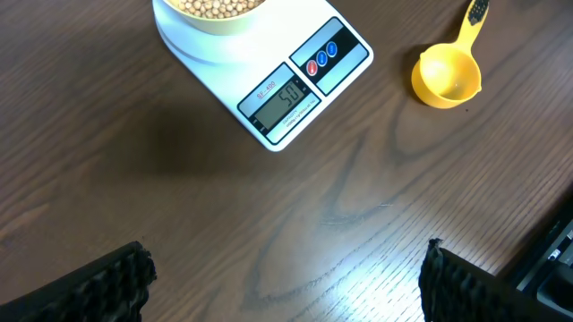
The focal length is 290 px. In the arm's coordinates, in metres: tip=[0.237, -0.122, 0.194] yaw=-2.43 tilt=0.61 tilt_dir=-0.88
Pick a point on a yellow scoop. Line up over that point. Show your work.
Yellow scoop: at (446, 76)
Spot straight below the gripper: (284, 224)
Offset right in the image ~ 0.169 m
Offset up in the image ~ 0.156 m
Image right, in the arm's axes = (cos(yaw), sin(yaw)) = (cos(-2.43), sin(-2.43)) = (-0.757, -0.653)
Image up, in the arm's axes = (-sin(yaw), cos(yaw)) = (0.653, -0.757)
Move = offset right * image right + offset up * image up = 0.169 * (-0.757, -0.653) + 0.156 * (0.653, -0.757) = (-0.026, -0.228) m
Goal = tip + move = (0.237, -0.122) + (-0.026, -0.228) = (0.211, -0.350) m
Length of the move = sqrt((-0.026)**2 + (-0.228)**2) = 0.229 m
Lined up before moving (within 0.02 m)? 0.229 >= 0.02, so no
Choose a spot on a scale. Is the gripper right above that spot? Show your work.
Scale: at (277, 70)
Spot straight below the gripper: (284, 224)
Offset right in the image ~ -0.009 m
Offset up in the image ~ 0.154 m
Image right, in the arm's axes = (cos(yaw), sin(yaw)) = (cos(-2.43), sin(-2.43)) = (-0.757, -0.653)
Image up, in the arm's axes = (-sin(yaw), cos(yaw)) = (0.653, -0.757)
Move = offset right * image right + offset up * image up = -0.009 * (-0.757, -0.653) + 0.154 * (0.653, -0.757) = (0.107, -0.111) m
Goal = tip + move = (0.237, -0.122) + (0.107, -0.111) = (0.344, -0.233) m
Length of the move = sqrt(0.107**2 + (-0.111)**2) = 0.154 m
Lined up (within 0.02 m)? 0.154 >= 0.02, so no
